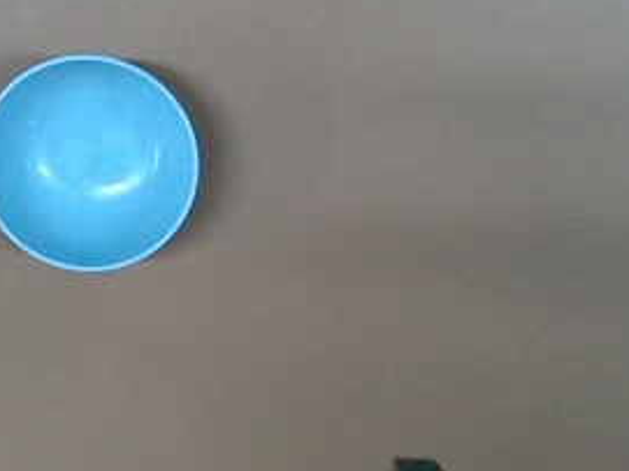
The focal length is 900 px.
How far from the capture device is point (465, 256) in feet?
2.063

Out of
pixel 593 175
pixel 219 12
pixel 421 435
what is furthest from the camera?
pixel 421 435

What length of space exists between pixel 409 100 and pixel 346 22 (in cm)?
6.6

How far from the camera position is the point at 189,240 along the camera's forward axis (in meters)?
0.607

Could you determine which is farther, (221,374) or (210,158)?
(221,374)

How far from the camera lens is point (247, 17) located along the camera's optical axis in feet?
1.864

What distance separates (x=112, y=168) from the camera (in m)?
0.580

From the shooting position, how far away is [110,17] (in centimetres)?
55.9

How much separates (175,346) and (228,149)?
5.70 inches

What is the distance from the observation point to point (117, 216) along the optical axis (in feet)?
1.903

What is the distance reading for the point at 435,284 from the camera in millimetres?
633

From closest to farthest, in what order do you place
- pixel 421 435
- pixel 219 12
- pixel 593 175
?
pixel 219 12, pixel 593 175, pixel 421 435

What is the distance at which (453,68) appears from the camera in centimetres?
59.1

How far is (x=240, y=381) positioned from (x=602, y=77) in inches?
12.39

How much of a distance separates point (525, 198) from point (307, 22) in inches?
7.36

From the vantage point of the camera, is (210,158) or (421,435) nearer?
(210,158)

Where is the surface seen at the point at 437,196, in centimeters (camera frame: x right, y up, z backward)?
(8.0, 2.7, -61.5)

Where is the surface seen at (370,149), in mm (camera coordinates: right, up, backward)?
(35, 57, -601)

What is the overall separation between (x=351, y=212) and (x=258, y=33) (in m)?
0.134

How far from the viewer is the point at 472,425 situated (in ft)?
2.185

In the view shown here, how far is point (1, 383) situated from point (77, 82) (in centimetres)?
22.7

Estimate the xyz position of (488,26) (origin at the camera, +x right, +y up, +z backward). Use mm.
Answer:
(109, 134, -586)
